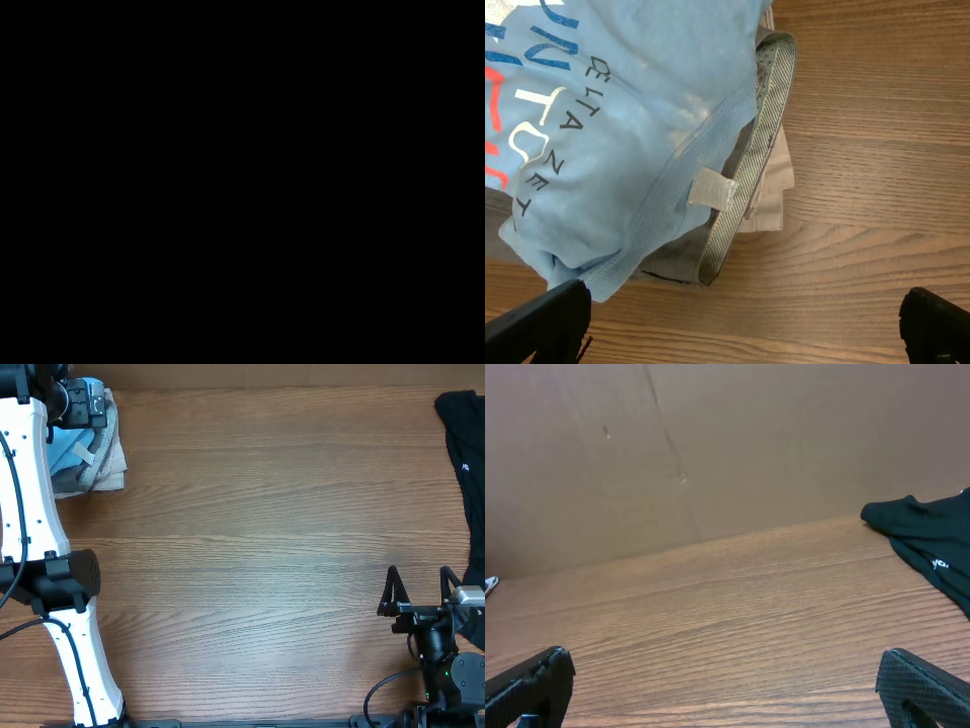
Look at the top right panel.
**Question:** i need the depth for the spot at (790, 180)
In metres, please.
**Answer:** Around 0.317 metres.

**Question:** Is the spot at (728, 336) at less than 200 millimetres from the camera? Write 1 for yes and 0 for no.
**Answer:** 0

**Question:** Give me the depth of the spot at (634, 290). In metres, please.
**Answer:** Around 0.348 metres.

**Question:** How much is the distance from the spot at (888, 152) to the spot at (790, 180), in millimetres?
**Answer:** Around 106 millimetres.

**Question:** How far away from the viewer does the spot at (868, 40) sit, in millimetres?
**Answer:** Around 326 millimetres.

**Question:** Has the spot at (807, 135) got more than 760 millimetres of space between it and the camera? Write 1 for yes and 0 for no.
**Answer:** 0

